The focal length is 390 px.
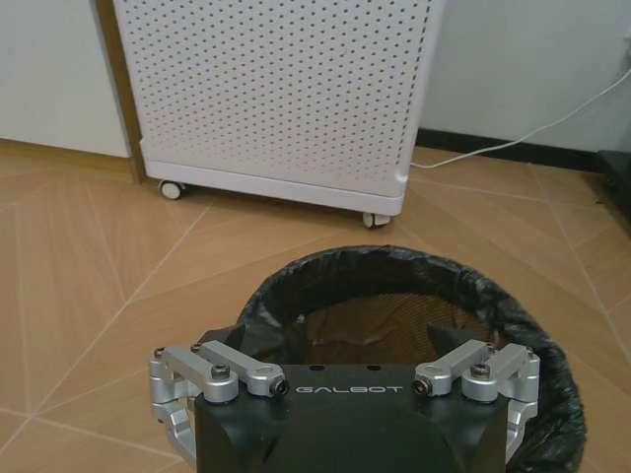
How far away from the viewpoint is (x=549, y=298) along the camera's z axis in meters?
0.716

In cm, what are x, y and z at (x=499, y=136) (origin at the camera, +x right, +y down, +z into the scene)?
(55.2, -32.2, 116.8)

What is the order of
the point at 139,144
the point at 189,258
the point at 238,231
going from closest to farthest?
the point at 189,258 < the point at 238,231 < the point at 139,144

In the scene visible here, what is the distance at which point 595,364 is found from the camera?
605 millimetres

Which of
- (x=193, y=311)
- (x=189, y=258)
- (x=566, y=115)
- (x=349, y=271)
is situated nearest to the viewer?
(x=349, y=271)

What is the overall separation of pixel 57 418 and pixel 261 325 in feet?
1.241

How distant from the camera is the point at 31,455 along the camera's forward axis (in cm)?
45.0

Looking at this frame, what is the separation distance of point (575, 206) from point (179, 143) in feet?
3.192

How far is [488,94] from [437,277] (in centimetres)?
95.5

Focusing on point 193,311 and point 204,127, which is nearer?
point 193,311

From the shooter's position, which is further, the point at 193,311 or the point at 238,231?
the point at 238,231

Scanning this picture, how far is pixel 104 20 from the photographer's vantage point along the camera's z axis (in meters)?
0.727

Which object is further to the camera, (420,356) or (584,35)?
(584,35)

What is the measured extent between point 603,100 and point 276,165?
3.066 feet

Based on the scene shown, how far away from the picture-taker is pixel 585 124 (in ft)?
3.597

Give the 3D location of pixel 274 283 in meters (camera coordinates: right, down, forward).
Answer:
(-0.035, 0.033, 0.324)

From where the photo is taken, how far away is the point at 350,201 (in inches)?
31.28

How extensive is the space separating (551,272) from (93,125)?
1.017 m

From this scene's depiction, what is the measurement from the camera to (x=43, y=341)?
1.886 ft

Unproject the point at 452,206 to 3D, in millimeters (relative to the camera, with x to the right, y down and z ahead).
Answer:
(334, -90, 959)

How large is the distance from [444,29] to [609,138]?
0.572 metres

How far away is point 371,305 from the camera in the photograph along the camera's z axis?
39.8 cm

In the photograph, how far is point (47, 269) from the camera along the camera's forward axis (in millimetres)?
695
